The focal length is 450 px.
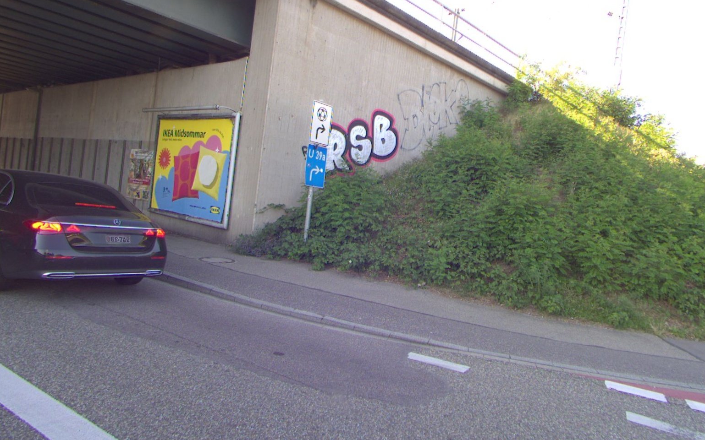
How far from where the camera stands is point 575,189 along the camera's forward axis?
9.82 m

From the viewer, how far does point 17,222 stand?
5494 mm

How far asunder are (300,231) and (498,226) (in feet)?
15.3

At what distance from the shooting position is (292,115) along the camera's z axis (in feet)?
35.7

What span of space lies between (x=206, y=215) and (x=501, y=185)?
23.9 ft

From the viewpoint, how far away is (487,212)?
8720mm

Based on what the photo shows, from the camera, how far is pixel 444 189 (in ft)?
37.3

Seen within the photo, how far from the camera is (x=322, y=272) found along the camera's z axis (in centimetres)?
888

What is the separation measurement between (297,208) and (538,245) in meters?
5.49

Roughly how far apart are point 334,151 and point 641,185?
7301 millimetres

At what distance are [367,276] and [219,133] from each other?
5486 mm

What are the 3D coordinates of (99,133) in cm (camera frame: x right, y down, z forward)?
(-879, -291, 1624)

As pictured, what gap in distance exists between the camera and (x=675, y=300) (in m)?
7.91

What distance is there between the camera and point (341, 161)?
12178 mm

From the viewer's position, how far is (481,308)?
7.52 m

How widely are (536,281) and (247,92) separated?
304 inches

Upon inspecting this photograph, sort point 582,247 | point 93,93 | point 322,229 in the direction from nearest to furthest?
point 582,247 < point 322,229 < point 93,93

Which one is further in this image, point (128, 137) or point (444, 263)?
point (128, 137)

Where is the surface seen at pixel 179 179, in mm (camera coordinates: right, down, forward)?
(-4703, -1078, 12576)

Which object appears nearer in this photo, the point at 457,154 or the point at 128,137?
the point at 457,154

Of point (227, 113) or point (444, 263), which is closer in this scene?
point (444, 263)

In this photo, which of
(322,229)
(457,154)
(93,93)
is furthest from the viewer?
(93,93)

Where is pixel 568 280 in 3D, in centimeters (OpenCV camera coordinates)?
(403, 108, 827)
